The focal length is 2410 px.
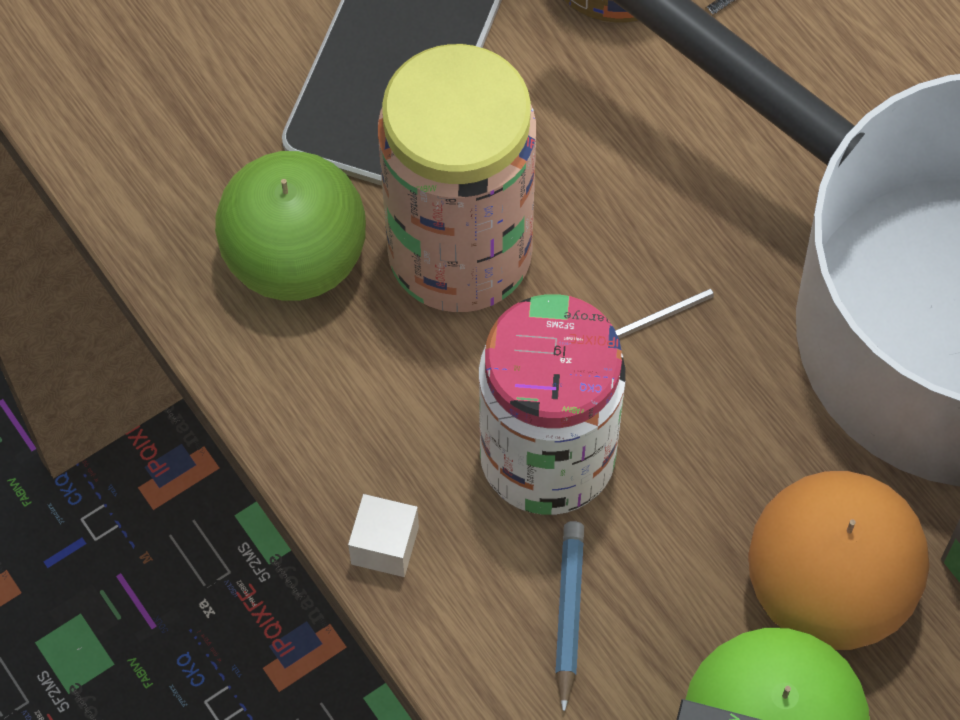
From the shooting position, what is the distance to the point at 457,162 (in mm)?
1036

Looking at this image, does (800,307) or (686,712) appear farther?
(800,307)

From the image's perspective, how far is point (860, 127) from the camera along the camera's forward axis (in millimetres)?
1094

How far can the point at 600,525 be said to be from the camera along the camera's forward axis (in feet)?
3.656

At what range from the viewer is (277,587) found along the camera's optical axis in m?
2.022

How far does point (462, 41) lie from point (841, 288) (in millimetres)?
229

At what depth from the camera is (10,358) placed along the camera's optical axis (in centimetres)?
185.3

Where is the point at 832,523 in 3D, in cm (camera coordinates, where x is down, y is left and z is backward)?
(7.0, -15.2, -103.7)

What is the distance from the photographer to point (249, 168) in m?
1.130

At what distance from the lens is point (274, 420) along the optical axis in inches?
44.78

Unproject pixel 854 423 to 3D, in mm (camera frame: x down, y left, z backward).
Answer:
(29, -174, -1118)

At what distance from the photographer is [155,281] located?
1169 millimetres

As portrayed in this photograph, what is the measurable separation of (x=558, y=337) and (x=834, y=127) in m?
0.171

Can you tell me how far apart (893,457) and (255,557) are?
998 mm

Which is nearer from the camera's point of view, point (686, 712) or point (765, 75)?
point (686, 712)
